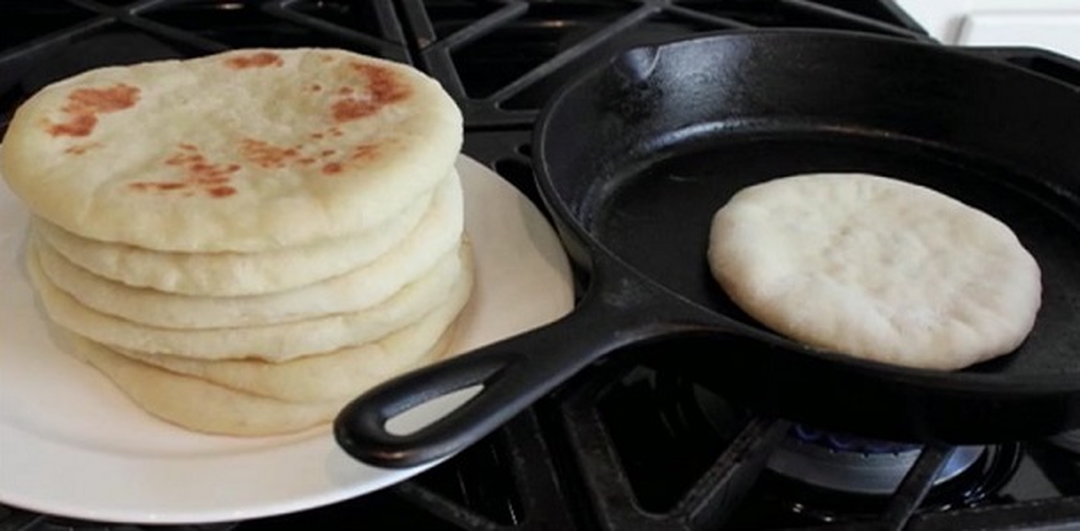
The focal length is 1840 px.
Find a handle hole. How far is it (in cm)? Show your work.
Pixel: (429, 411)
Edge pixels: (386, 430), (482, 386)
Span in the image = sqrt((482 - 386)^2 + (430 - 386)^2) = 106 px
Physical span: about 3.8 cm
Depth = focal length * physical span / span in the image = 1840 * 3.8 / 106 = 66.0 cm
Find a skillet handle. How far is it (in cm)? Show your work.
Pixel: (498, 379)
Edge pixels: (342, 446), (654, 305)
Span in the image = sqrt((654 - 342)^2 + (446 - 305)^2) = 342 px
Physical span: about 11.4 cm
Depth = focal length * physical span / span in the image = 1840 * 11.4 / 342 = 61.3 cm
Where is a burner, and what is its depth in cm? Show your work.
Pixel: (856, 461)
Edge pixels: (769, 459), (972, 464)
Span in the image = sqrt((972 - 769)^2 + (464 - 459)^2) = 203 px
Physical span: about 8.1 cm
Depth = focal length * physical span / span in the image = 1840 * 8.1 / 203 = 73.4 cm
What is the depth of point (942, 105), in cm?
95.6
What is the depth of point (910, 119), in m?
0.96
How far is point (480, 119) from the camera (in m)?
0.92
